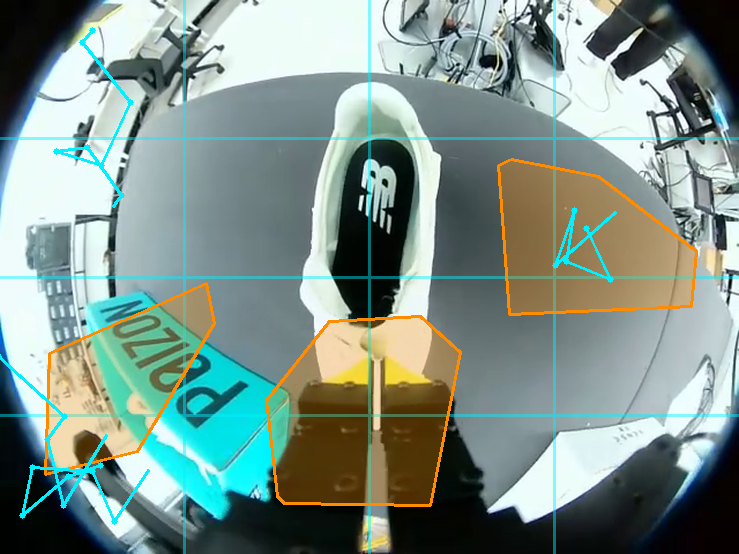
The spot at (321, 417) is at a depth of 6.9 cm.
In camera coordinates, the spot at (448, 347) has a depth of 23.6 cm.
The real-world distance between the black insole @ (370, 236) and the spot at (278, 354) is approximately 19.4 cm.
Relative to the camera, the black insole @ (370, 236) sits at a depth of 18.7 cm.
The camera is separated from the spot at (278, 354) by 27.4 cm.
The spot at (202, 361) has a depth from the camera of 25.7 cm.
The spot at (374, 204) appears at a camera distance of 18.4 cm.
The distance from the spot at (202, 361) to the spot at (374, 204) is 30.2 cm.
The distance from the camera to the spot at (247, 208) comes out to 26.3 cm.
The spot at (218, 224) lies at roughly 27.4 cm from the camera.
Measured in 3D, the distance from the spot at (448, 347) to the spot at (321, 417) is 19.5 cm.
